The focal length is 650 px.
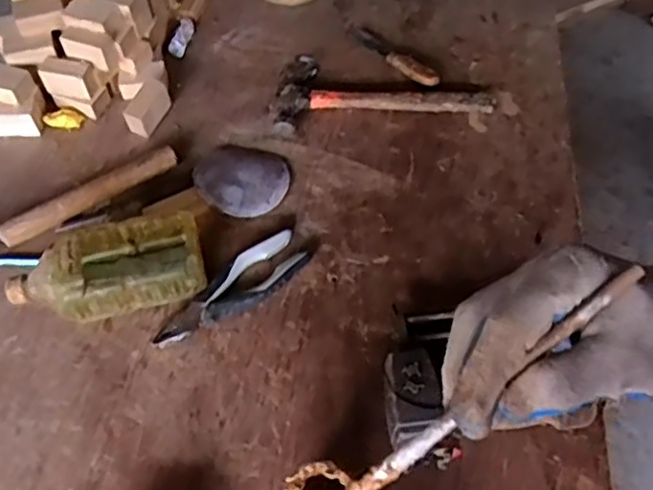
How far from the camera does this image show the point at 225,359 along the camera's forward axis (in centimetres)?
70.5

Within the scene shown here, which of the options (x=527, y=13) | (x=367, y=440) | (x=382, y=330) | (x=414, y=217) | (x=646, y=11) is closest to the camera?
(x=367, y=440)

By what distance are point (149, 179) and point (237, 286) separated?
194mm

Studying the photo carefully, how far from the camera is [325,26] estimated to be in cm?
98.9

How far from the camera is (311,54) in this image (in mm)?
955

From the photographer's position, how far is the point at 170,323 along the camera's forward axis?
709mm

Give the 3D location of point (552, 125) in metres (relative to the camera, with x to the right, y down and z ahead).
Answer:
(0.298, -0.157, 0.859)

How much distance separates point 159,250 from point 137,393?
0.174 meters

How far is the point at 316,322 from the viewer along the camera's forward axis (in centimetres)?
72.2

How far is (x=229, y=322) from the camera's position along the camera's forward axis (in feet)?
2.383

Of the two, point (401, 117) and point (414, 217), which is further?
point (401, 117)

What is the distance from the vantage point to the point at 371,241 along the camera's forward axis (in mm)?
783

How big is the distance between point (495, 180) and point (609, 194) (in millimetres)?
964

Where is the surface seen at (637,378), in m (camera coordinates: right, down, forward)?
(0.148, 0.064, 0.312)

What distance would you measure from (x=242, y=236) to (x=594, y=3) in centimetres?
172.7

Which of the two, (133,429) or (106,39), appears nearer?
(133,429)

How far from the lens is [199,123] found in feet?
2.946

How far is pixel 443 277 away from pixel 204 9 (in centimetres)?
56.6

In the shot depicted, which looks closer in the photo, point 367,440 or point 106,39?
point 367,440

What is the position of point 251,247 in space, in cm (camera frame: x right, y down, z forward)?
(-8.7, 0.3, 75.8)

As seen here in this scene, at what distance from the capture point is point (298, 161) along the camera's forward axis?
85.1cm

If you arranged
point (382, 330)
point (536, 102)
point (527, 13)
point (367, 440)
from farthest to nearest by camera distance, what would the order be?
point (527, 13) → point (536, 102) → point (382, 330) → point (367, 440)

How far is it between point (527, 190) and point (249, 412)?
43.1 cm
